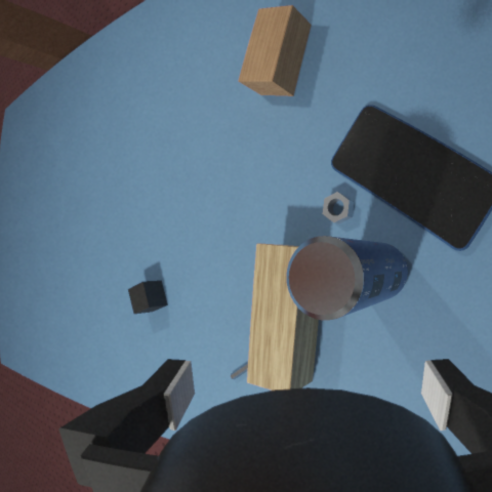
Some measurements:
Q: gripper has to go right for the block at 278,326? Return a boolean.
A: False
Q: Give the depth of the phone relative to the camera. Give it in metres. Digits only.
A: 0.338
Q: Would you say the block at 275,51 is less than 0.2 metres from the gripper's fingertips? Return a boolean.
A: False
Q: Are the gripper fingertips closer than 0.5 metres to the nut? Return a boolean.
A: True
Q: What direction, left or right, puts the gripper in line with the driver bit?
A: left
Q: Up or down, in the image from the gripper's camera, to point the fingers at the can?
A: up
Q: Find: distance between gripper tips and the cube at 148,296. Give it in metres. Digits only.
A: 0.384
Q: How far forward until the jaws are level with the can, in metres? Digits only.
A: 0.108
